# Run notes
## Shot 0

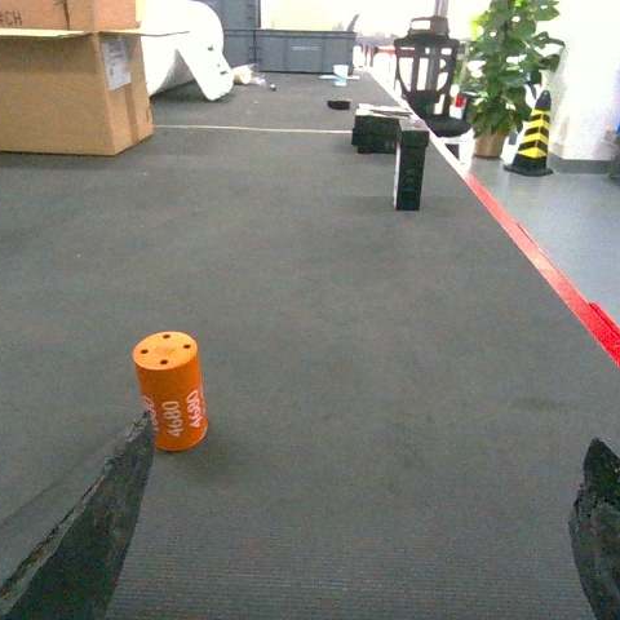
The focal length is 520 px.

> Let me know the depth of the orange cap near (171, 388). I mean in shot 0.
Approximately 35.8 centimetres.
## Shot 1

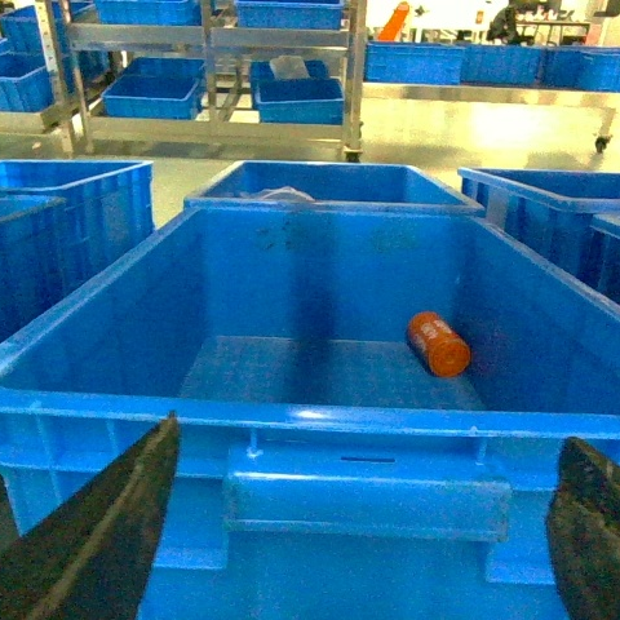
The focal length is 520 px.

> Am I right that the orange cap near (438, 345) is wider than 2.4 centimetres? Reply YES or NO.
YES.
